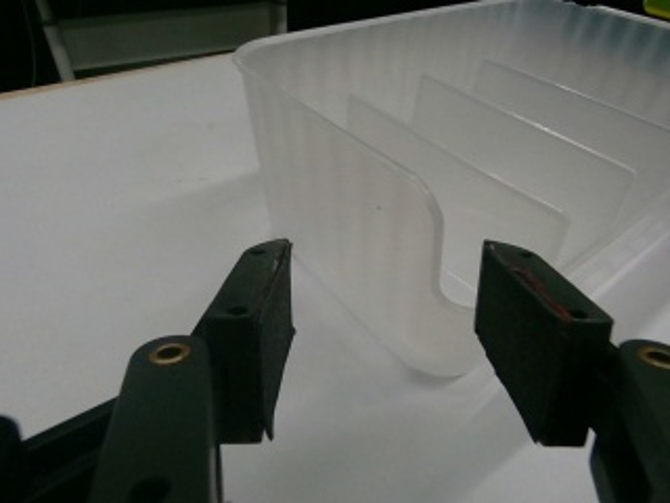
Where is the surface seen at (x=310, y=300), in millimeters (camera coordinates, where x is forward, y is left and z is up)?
(209, 11, -23)

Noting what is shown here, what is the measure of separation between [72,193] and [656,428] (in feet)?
0.939

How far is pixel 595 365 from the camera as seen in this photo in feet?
0.228

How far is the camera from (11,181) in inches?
10.53

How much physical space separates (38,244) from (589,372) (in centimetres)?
24.7

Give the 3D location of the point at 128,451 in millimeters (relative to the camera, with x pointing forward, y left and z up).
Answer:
(51, 23, -22)

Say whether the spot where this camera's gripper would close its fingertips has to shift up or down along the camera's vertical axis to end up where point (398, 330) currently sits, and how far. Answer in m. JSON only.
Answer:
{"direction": "down", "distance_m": 0.022}

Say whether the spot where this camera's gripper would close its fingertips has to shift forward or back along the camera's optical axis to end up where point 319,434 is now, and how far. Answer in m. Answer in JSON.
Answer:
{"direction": "forward", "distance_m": 0.049}

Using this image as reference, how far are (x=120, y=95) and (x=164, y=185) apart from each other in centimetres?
14.1

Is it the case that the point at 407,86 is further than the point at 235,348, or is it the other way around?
the point at 407,86

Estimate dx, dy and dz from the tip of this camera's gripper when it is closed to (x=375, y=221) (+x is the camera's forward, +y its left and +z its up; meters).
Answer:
(0.036, -0.002, 0.017)

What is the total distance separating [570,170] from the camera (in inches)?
8.17

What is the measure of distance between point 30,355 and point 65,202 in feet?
0.346

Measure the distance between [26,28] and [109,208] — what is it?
1503mm

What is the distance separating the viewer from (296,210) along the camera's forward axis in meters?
0.199

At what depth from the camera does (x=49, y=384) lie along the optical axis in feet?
0.564

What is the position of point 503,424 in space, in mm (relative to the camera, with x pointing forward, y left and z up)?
(168, -63, -64)

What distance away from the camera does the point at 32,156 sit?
0.948ft

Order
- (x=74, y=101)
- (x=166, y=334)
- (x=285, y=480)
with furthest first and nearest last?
(x=74, y=101) > (x=166, y=334) > (x=285, y=480)

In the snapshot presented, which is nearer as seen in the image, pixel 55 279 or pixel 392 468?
pixel 392 468

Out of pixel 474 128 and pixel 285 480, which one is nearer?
pixel 285 480

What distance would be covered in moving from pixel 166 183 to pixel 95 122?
10.1 centimetres

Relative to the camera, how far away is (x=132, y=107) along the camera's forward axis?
346mm

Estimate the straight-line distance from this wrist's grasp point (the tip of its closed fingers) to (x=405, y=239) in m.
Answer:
0.031

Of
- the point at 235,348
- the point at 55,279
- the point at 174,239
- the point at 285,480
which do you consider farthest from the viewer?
the point at 174,239

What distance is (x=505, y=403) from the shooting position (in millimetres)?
174

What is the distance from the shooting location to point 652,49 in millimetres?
267
